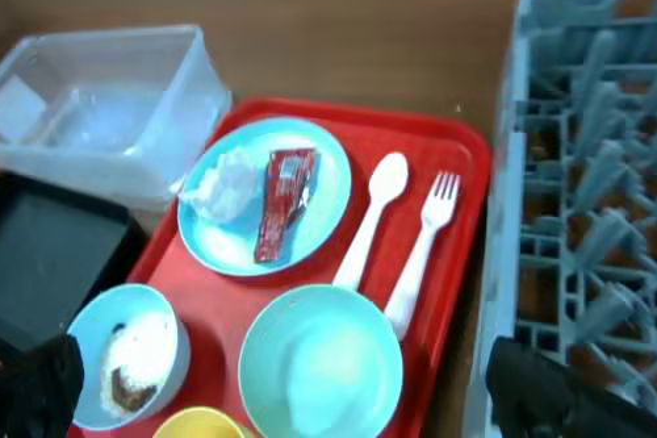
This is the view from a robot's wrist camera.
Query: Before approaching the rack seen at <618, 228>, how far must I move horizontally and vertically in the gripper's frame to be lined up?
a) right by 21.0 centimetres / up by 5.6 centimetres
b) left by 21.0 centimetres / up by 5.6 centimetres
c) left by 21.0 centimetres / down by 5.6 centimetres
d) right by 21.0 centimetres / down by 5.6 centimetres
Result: d
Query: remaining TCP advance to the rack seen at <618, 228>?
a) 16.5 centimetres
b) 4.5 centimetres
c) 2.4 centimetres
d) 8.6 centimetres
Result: a
